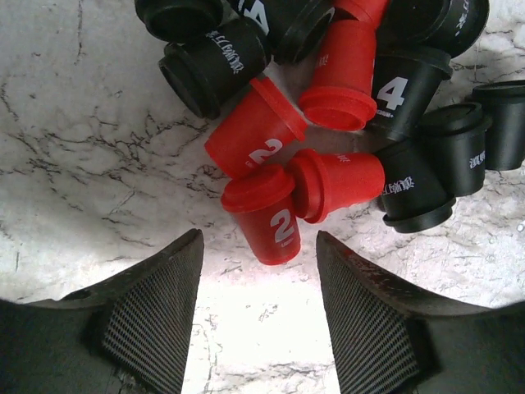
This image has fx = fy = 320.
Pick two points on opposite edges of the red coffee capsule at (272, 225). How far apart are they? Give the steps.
Real size: about 4.5 cm
Opposite edges: (250, 176), (289, 260)
Size in pixels = sqrt((289 - 250)^2 + (260 - 176)^2) = 93 px
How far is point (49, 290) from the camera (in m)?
0.166
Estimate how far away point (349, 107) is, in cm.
14.0
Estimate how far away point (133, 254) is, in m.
0.169
